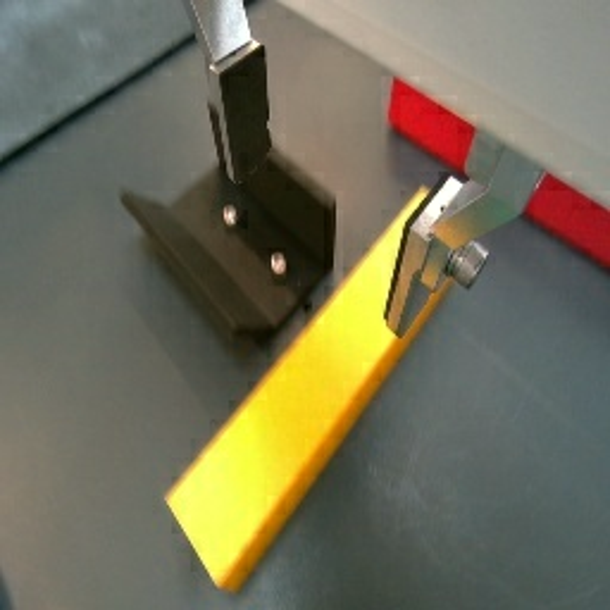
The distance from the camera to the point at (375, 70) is 363mm.
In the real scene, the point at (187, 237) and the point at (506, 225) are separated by 231mm, point to point.
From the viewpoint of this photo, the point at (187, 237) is 260mm away.
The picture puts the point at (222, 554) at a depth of 155mm.
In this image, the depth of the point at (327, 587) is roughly 180mm.
